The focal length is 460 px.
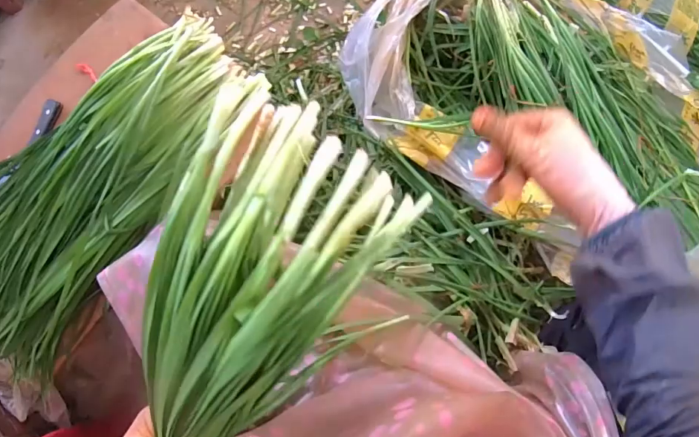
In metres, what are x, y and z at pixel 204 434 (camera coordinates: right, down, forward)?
(-0.099, 0.146, 0.276)

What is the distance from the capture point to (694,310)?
242mm

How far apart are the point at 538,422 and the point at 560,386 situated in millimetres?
78

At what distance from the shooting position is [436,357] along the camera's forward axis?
0.43 m

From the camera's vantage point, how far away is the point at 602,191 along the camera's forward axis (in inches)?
10.99

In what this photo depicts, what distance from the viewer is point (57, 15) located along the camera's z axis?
3.131ft

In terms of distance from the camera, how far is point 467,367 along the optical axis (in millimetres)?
420

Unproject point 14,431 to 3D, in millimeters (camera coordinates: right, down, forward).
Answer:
(-542, 323, 529)

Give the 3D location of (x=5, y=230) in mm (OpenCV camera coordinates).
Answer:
(-446, -4, 474)

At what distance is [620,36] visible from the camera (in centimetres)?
56.9

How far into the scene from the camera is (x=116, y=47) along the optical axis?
0.58 meters

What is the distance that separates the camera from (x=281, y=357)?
11.13 inches

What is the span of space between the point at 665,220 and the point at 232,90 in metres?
0.31

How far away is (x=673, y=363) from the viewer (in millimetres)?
237
